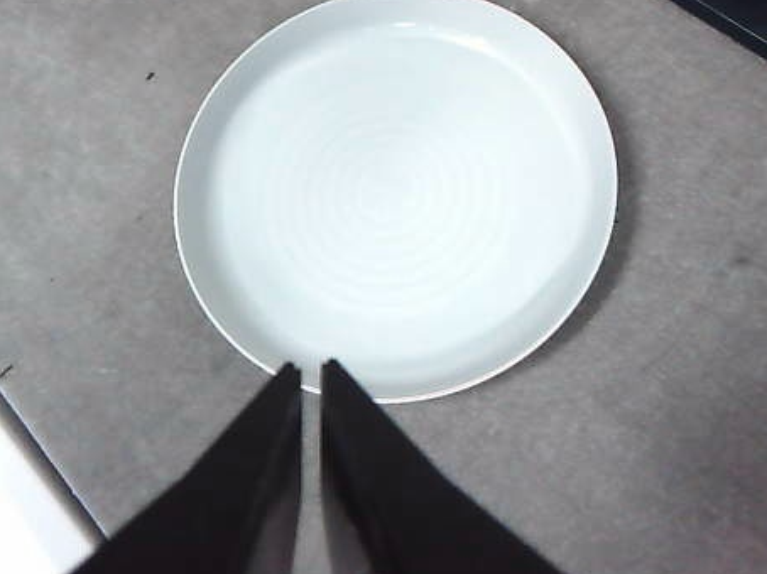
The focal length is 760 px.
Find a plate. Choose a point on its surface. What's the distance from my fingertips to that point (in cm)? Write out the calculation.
Where the fingertips would meet: at (313, 386), depth ≈ 12.3 cm
Plate: at (397, 179), depth ≈ 33.3 cm
Ahead = object depth − fingertip depth = 33.3 − 12.3 = 21.0 cm
Right of the fingertips ≈ 3.9 cm
Down from the fingertips ≈ -4.0 cm
Straight-line distance = √(ahead² + right² + down²) = √(21.0² + 3.9² + (-4.0)²) = 21.7 cm
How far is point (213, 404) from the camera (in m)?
0.322
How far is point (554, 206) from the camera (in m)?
0.311
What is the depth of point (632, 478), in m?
0.276
